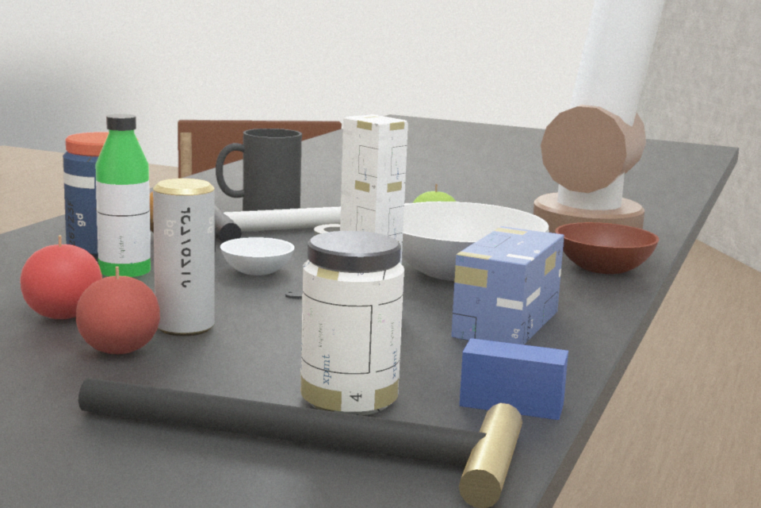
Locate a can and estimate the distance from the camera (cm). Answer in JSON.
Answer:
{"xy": [185, 255], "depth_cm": 94.7}

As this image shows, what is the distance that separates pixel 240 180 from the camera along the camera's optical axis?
64.71 inches

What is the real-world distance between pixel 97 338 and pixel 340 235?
228 mm

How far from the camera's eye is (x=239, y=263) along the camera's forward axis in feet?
3.755

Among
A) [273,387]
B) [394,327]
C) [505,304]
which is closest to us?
[394,327]

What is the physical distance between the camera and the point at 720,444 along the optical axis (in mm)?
3016

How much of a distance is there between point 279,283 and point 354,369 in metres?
0.351

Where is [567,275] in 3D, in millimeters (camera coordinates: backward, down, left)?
(-1209, 24, -208)

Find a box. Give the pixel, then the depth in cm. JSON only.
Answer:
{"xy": [506, 285], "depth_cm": 96.1}

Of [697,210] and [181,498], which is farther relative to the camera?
[697,210]

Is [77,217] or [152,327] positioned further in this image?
[77,217]

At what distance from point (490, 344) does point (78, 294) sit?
38.1 cm

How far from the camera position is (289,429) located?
755 mm

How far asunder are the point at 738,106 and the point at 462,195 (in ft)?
12.128

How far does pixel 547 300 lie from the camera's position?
1037 mm

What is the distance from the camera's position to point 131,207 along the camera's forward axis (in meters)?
1.121

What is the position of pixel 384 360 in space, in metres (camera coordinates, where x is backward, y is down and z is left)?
(-0.809, 0.079, -0.003)

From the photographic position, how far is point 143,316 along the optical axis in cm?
89.9

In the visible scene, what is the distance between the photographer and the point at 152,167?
6539 mm
